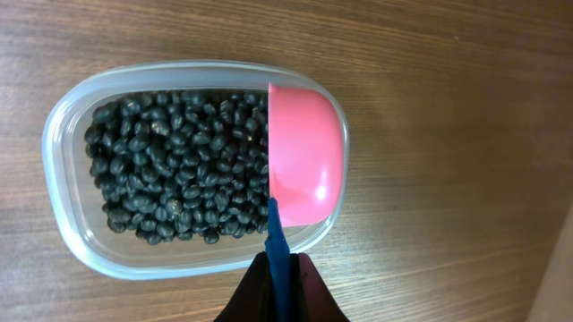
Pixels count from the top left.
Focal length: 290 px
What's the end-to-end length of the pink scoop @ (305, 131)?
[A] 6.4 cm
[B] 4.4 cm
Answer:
A
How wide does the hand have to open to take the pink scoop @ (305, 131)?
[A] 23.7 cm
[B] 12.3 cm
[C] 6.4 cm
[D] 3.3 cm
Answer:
D
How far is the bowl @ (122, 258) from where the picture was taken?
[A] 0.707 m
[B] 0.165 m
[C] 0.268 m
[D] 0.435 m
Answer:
B
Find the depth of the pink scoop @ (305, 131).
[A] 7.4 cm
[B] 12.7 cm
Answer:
B
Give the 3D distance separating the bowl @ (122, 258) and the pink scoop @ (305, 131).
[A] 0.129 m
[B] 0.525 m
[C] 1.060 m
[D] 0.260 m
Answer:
A
